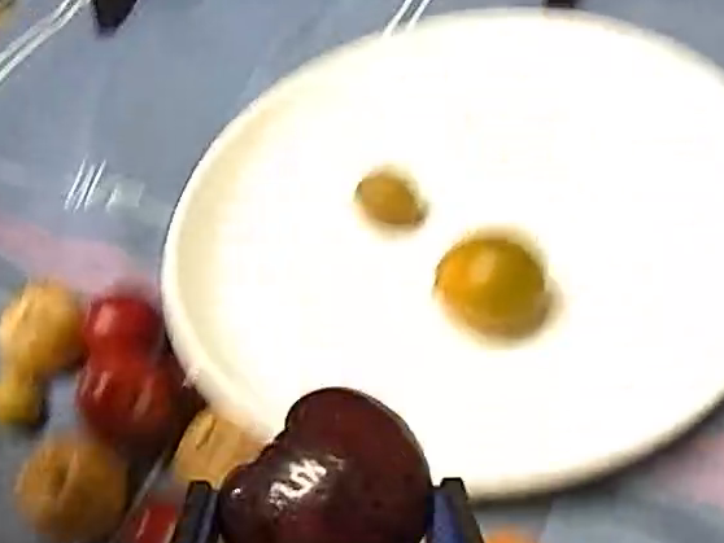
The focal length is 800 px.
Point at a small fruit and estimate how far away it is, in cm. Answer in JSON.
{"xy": [488, 277], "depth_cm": 27.0}
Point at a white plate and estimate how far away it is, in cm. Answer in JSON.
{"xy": [575, 131], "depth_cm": 35.0}
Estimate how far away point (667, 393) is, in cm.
24.9
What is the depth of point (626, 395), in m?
0.260
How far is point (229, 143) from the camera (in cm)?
36.7
